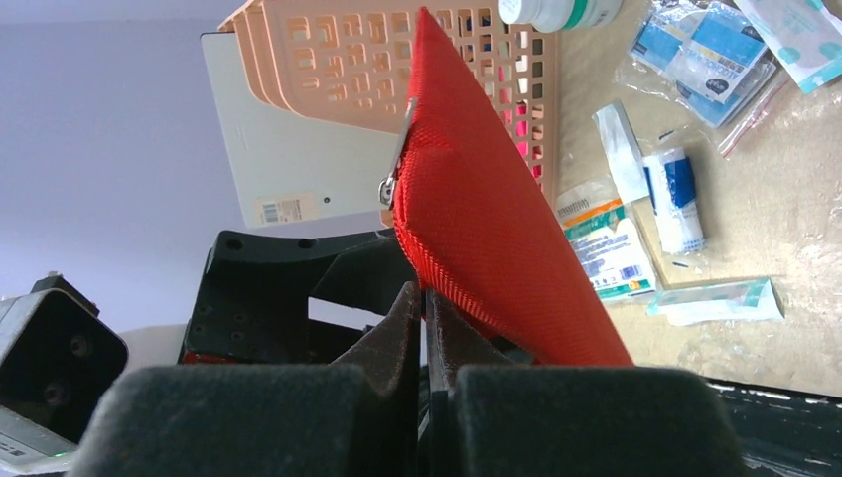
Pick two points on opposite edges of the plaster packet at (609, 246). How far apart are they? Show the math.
True size ≈ 12.4 cm
Endpoints: (577, 186), (636, 297)
Apparent size = sqrt((636 - 577)^2 + (297 - 186)^2) = 126 px
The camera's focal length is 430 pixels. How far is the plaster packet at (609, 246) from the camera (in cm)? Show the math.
Distance = focal length * true size / apparent size = 430 * 12.4 / 126 = 42.3 cm
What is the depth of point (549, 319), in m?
0.14
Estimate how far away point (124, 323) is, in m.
0.70
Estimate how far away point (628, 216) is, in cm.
40.2
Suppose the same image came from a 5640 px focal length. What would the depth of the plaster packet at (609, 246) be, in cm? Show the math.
Distance = focal length * true size / apparent size = 5640 * 12.4 / 126 = 555.0 cm
